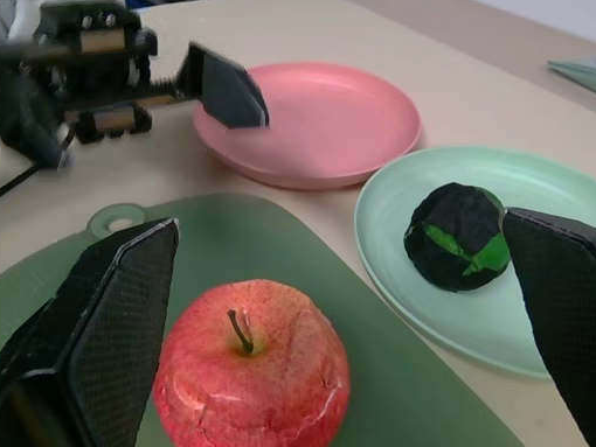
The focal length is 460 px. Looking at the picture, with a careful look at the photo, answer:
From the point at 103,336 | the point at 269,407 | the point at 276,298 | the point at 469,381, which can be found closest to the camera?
the point at 103,336

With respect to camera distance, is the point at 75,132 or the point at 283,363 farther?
the point at 75,132

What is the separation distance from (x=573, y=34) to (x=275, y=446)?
0.665 meters

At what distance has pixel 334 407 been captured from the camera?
0.173m

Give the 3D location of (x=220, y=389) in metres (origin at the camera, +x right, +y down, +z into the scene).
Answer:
(-0.027, 0.057, 0.160)

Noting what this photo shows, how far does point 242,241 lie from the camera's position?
0.975ft

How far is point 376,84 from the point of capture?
1.468 ft

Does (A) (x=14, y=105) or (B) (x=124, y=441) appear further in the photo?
(A) (x=14, y=105)

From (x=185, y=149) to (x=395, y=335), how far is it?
0.227 metres

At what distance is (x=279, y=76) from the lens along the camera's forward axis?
45.8cm

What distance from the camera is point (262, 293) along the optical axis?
191 millimetres

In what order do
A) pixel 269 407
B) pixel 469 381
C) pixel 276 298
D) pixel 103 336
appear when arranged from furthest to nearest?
pixel 469 381
pixel 276 298
pixel 269 407
pixel 103 336

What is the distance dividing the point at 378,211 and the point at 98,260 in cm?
26.2

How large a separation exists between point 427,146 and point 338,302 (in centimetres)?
19.3

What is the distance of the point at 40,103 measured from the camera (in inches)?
6.43

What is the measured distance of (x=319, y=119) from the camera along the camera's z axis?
418 mm

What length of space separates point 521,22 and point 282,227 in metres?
0.568

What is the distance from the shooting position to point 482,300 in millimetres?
268

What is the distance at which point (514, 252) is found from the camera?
0.315 feet

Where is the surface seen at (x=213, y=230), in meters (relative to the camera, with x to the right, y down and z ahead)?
(-0.056, 0.004, 0.303)

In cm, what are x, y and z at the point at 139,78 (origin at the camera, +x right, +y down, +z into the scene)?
(-7.7, -7.1, 22.1)

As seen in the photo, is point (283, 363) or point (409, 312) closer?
point (283, 363)

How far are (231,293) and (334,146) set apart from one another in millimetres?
223
